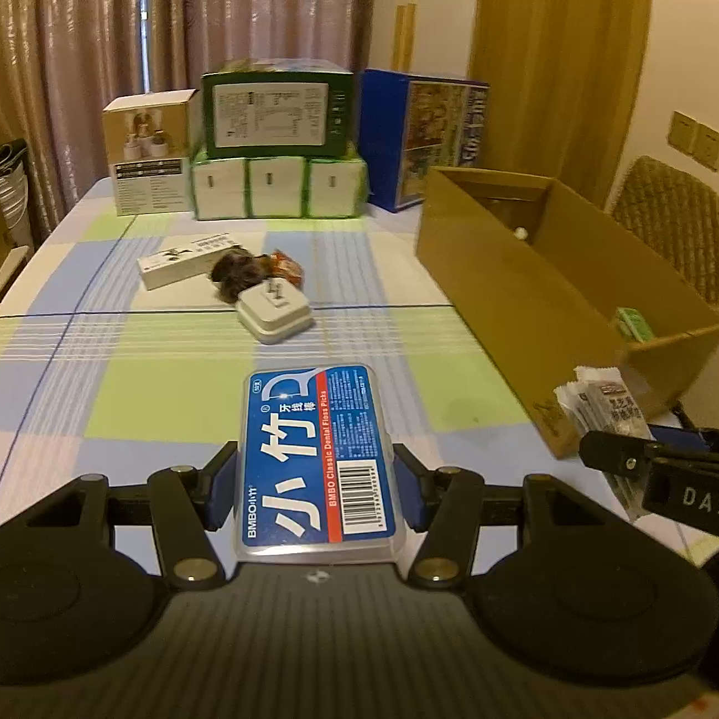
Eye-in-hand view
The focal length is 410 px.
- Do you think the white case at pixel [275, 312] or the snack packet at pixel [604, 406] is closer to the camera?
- the snack packet
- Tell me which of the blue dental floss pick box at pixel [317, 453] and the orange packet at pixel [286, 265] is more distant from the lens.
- the orange packet
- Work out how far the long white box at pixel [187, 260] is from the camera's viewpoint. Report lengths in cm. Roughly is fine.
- 46 cm
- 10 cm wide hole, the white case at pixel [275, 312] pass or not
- yes
